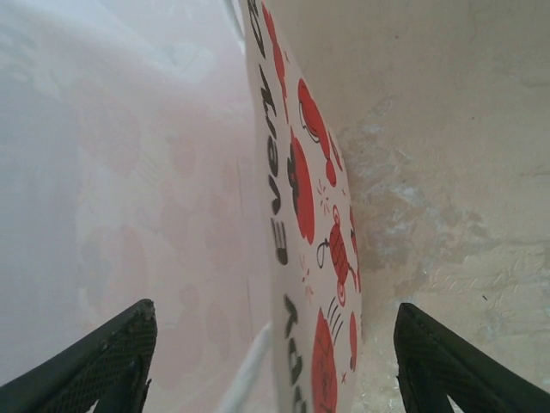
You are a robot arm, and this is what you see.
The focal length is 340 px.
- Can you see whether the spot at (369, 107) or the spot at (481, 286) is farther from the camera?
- The spot at (369, 107)
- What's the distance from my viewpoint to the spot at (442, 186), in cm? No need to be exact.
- 31 centimetres
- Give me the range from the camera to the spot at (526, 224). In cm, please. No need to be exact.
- 29 centimetres
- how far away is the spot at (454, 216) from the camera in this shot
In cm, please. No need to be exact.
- 30 centimetres
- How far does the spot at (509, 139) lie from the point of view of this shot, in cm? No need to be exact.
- 30 centimetres
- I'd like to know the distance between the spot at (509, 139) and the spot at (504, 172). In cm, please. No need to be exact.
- 3 centimetres
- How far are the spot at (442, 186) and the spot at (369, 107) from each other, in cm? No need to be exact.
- 10 centimetres
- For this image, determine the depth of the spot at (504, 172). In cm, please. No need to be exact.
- 30 centimetres
